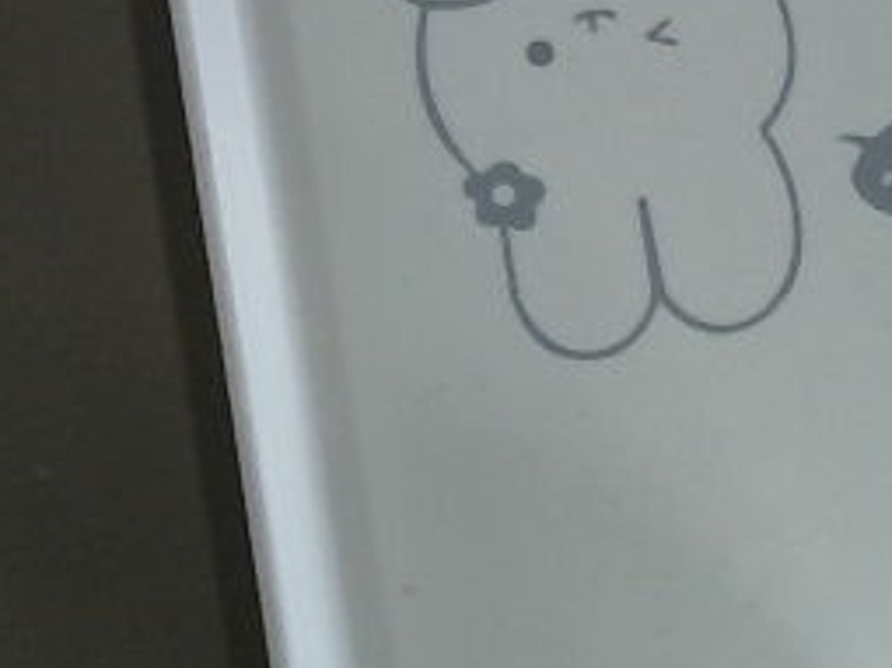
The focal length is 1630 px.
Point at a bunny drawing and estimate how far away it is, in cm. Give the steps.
Location: (603, 152)
Opposite edges: (449, 151), (789, 103)
Span in pixels = √((789 - 449)² + (151 - 103)²) = 343 px
True span ≈ 4.8 cm
Depth = focal length · true span / span in pixels = 1630 · 4.8 / 343 = 22.8 cm
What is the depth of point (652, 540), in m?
0.219
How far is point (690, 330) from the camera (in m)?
0.223
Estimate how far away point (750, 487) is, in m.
0.222
